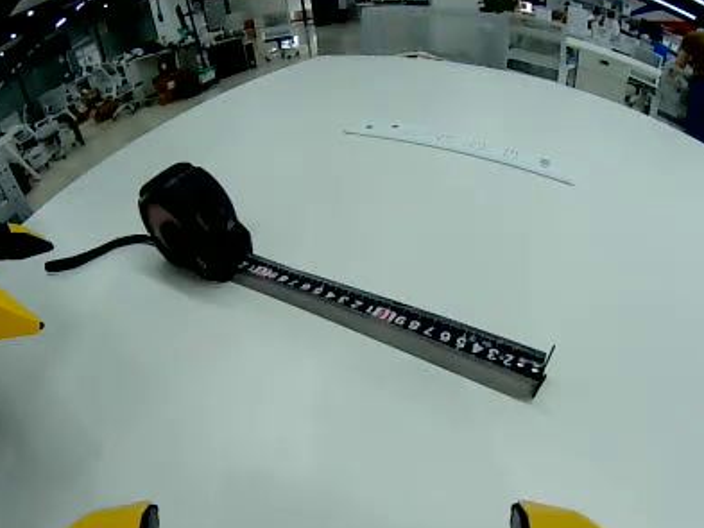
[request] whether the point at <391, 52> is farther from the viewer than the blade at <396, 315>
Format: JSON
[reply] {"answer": true}
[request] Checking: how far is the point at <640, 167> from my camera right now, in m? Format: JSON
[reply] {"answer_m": 0.428}
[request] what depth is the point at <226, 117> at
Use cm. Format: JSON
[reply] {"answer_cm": 62.8}
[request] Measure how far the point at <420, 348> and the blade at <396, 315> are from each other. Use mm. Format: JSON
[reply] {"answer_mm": 26}
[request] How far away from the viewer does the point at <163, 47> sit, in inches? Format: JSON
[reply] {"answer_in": 164.9}
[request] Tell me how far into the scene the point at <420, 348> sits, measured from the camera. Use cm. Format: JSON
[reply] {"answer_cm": 21.6}
